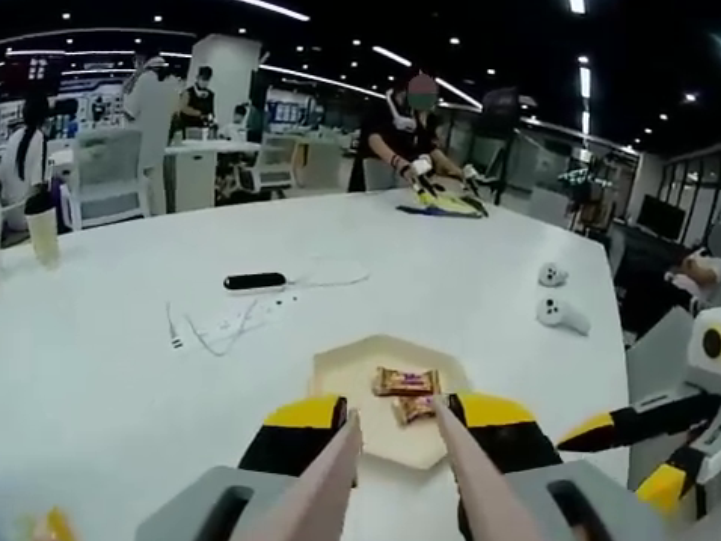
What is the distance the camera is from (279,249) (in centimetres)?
74.8

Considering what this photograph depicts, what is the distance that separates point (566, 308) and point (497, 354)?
9.42 inches

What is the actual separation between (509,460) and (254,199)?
319.6cm

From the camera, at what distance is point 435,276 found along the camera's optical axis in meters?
0.74

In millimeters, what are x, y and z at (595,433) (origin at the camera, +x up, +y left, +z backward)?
(-129, -171, -169)

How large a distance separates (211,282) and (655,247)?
3.30 meters

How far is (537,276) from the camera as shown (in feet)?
2.72

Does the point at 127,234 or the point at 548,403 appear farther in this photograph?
the point at 127,234

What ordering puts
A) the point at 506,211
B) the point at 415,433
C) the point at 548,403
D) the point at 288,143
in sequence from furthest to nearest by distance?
the point at 288,143, the point at 506,211, the point at 548,403, the point at 415,433

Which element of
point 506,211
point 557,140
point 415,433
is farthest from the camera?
point 557,140

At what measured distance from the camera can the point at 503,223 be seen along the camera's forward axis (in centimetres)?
138.4

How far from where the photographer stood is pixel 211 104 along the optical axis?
339.7cm

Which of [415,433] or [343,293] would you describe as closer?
[415,433]

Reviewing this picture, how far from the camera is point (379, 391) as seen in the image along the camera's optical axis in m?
0.37

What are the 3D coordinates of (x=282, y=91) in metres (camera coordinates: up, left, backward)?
(2.976, 1.382, -4.663)

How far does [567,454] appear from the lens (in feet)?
0.94

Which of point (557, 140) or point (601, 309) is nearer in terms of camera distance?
point (601, 309)

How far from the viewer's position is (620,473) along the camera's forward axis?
0.24 meters

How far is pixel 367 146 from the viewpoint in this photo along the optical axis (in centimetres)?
158.8

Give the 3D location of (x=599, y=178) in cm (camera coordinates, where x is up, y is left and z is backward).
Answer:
(150.9, -403.1, -413.1)

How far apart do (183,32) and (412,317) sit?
5768 mm

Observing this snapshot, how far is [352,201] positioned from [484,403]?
1.26 m

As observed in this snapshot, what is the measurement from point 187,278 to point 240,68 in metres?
5.46
